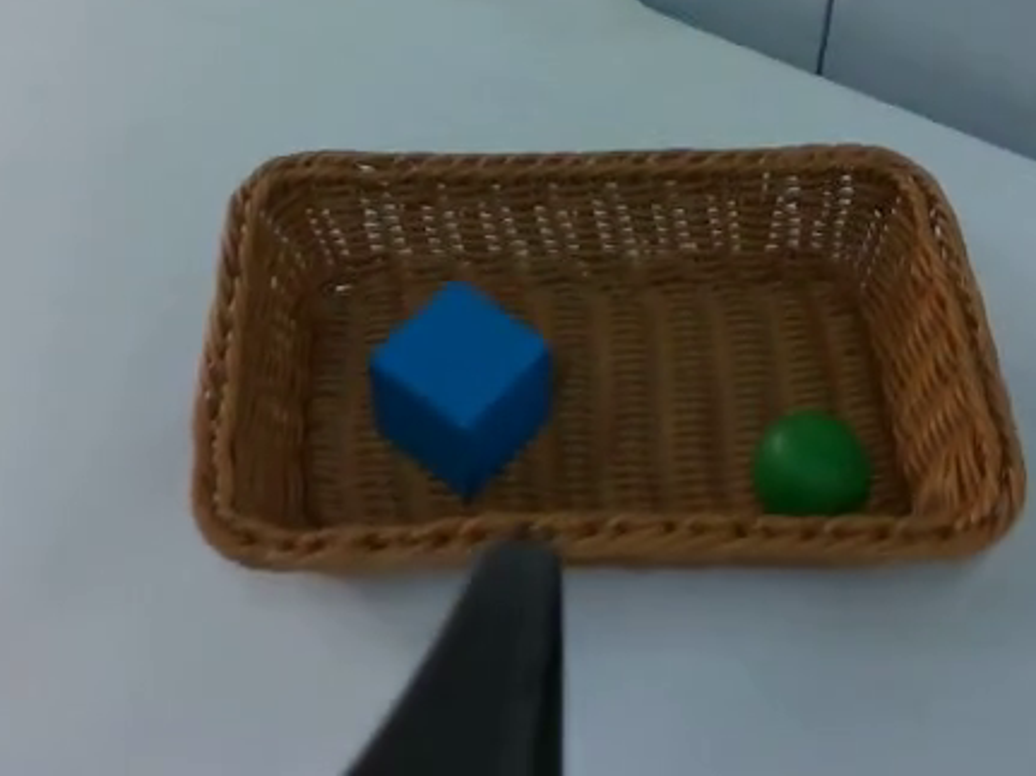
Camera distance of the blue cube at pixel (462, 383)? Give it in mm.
534
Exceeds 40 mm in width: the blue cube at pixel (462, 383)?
yes
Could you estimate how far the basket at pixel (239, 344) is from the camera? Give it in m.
0.557
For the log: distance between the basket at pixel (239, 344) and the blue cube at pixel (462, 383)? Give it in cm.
9.0
